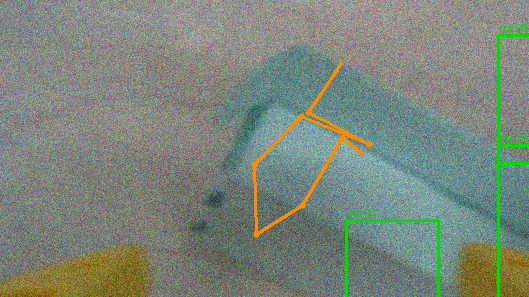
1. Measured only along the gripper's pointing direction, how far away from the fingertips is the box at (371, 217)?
Around 5.6 cm to go.
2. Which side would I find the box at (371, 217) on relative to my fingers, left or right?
Going by the photo, right.
